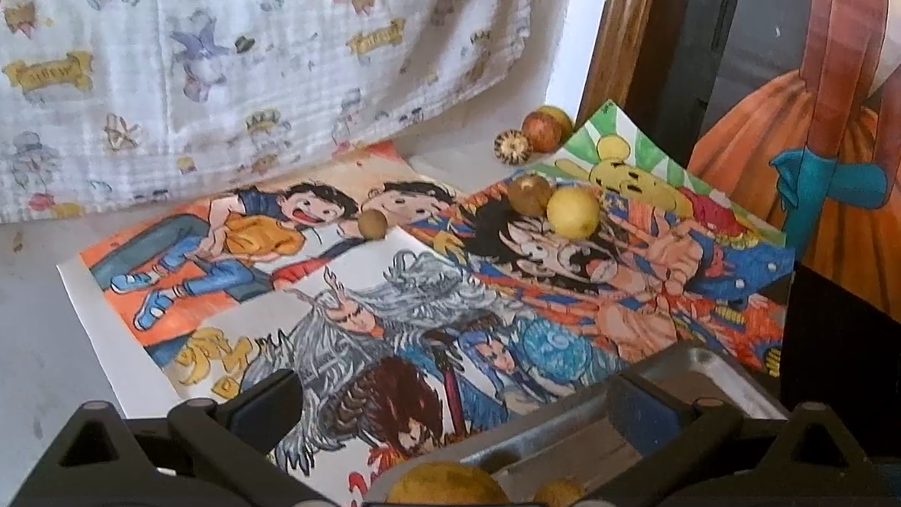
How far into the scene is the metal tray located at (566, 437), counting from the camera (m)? roughly 0.272m
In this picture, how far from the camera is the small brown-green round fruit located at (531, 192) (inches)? roughly 19.7in
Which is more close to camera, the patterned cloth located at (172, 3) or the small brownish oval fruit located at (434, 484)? the small brownish oval fruit
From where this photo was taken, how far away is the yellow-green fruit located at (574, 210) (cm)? roughly 46.9cm
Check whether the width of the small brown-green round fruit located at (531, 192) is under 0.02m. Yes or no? no
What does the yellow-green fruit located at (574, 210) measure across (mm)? roughly 55mm
